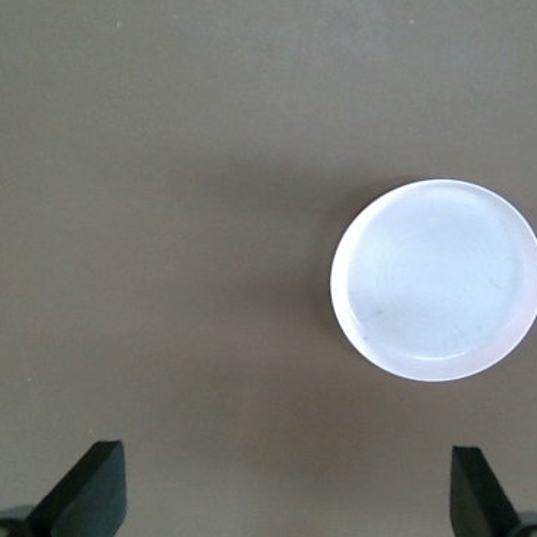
Compute the lateral displacement of the white plate @ (x=435, y=283) from the center of the fingertips. Round it. Answer: 0.11 m right
In the direction the gripper is pointing, how far off is the white plate @ (x=435, y=283)? Round it. Answer: 0.34 m
